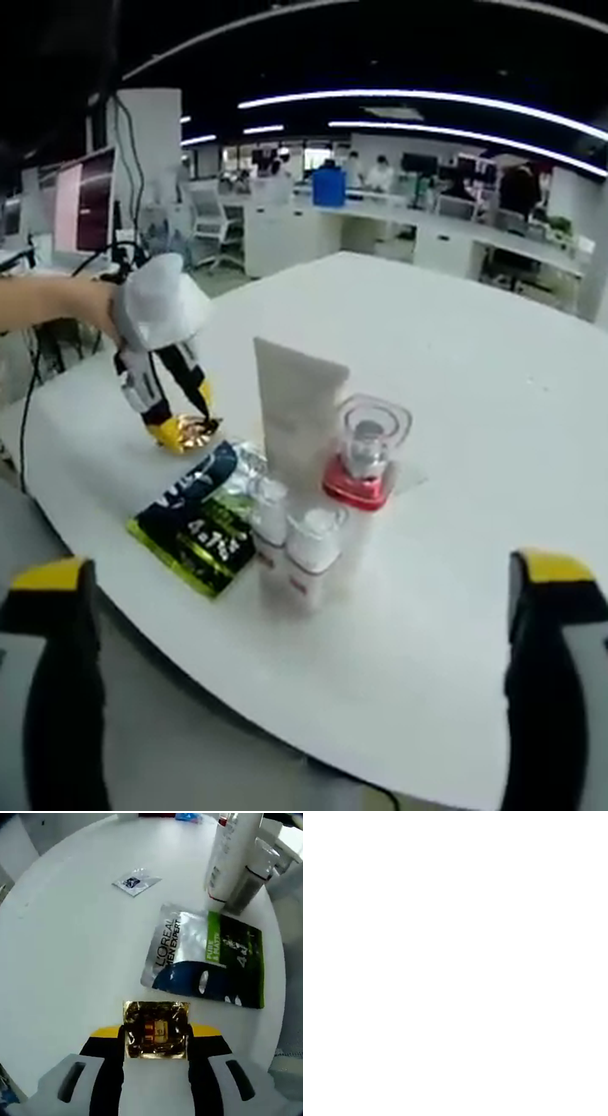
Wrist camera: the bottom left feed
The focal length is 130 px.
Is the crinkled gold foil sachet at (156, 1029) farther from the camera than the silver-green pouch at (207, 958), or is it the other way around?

Of the crinkled gold foil sachet at (156, 1029) and the silver-green pouch at (207, 958), the more remote from the camera is the silver-green pouch.

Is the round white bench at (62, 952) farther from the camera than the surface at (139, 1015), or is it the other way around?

Of the round white bench at (62, 952) and the surface at (139, 1015), the more remote from the camera is the round white bench at (62, 952).

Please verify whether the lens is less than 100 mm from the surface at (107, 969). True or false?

false

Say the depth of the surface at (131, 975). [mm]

The camera sees the surface at (131, 975) at a depth of 145 mm.

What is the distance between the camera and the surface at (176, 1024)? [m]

Seen from the camera, the surface at (176, 1024) lies at a depth of 0.112 m.

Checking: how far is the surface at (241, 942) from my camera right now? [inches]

From where the picture was taken, the surface at (241, 942) is about 5.8 in away.

